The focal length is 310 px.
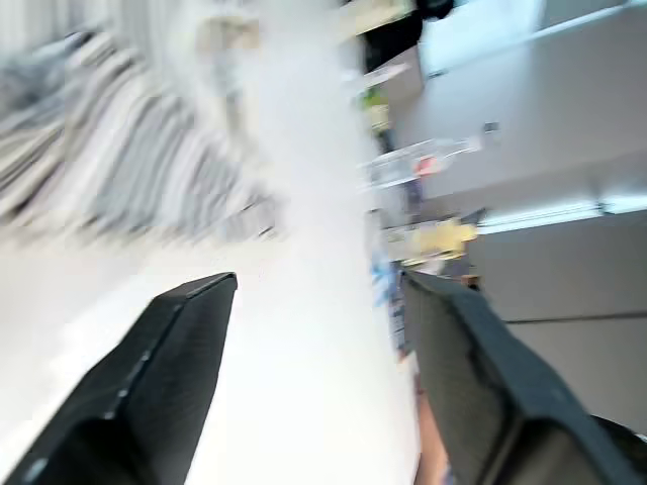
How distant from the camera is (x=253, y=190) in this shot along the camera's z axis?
23.1 centimetres

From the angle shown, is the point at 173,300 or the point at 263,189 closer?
the point at 173,300

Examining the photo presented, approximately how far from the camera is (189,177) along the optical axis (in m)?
0.179

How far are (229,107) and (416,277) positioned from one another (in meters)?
0.204

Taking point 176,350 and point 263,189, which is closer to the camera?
point 176,350

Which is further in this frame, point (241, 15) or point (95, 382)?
point (241, 15)

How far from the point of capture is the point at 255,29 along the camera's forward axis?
10.98 inches

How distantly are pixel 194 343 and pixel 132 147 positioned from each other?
123 millimetres

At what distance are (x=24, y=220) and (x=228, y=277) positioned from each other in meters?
0.077

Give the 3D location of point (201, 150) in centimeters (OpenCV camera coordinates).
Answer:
(-7.5, -6.9, 19.2)

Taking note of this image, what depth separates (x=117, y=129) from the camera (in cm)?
14.3

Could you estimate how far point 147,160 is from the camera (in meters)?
0.155

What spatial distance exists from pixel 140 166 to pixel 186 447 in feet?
0.439

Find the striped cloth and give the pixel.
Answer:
(91, 152)

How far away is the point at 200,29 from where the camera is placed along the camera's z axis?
0.709ft

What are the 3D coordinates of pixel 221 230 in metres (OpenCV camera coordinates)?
(-0.063, -0.019, 0.193)

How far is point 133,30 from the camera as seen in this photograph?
0.162 m

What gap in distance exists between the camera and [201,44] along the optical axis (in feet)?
0.701
